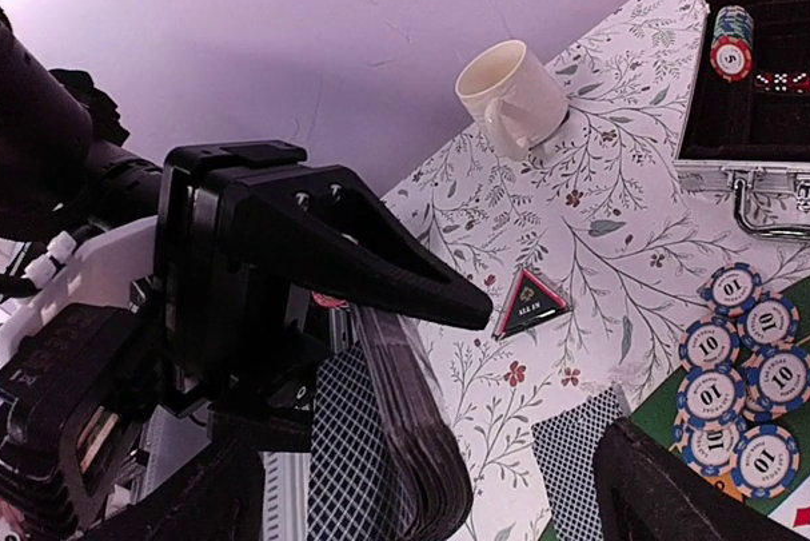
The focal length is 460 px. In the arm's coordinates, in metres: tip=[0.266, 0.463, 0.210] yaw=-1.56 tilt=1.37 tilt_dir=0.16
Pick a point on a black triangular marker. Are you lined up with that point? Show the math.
Black triangular marker: at (534, 303)
Where the gripper would land, going straight down: (644, 523)
Offset right in the image ~ -0.036 m
Offset up in the image ~ 0.180 m
Image right, in the arm's axes = (cos(yaw), sin(yaw)) = (cos(-1.56), sin(-1.56)) = (0.011, -1.000)
Image up, in the arm's axes = (-sin(yaw), cos(yaw)) = (1.000, 0.011)
Move = offset right * image right + offset up * image up = -0.036 * (0.011, -1.000) + 0.180 * (1.000, 0.011) = (0.180, 0.038) m
New position = tip + move = (0.266, 0.463) + (0.180, 0.038) = (0.446, 0.501) m
Length of the move = sqrt(0.180**2 + 0.038**2) = 0.184 m
Lined up (within 0.02 m)? 0.184 >= 0.02, so no
